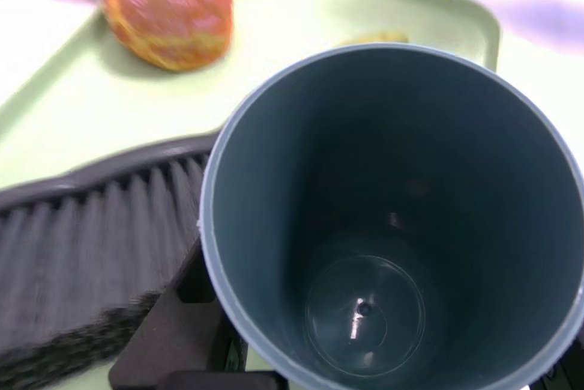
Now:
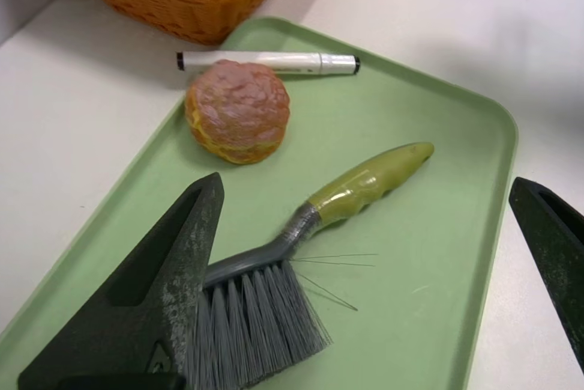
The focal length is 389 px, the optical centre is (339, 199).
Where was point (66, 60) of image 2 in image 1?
out of view
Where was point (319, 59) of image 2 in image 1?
out of view
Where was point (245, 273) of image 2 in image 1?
[174, 161]
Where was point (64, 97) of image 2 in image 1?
out of view
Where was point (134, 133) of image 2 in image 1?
[46, 46]
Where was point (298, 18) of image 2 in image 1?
out of view
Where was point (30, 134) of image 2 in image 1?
out of view
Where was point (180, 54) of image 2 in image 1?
out of view
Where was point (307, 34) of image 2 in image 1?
out of view
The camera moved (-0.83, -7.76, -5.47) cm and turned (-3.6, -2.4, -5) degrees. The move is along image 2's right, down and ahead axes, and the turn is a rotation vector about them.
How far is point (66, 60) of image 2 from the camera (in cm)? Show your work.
Match in image 1: out of view, so can't triangulate
Estimated depth ≈ 32.4 cm
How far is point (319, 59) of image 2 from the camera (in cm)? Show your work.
Match in image 1: out of view, so can't triangulate
Estimated depth ≈ 33.0 cm
